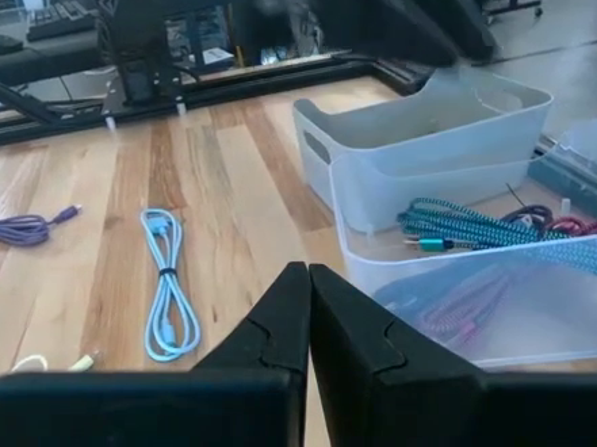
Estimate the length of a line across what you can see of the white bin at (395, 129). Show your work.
Real size: about 21.5 cm
Edges: (301, 156), (549, 102)
Apparent size = sqrt((549 - 301)^2 + (156 - 102)^2) = 254 px
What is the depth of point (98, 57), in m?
0.964
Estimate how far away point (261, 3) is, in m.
0.236
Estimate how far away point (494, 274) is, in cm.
20.1
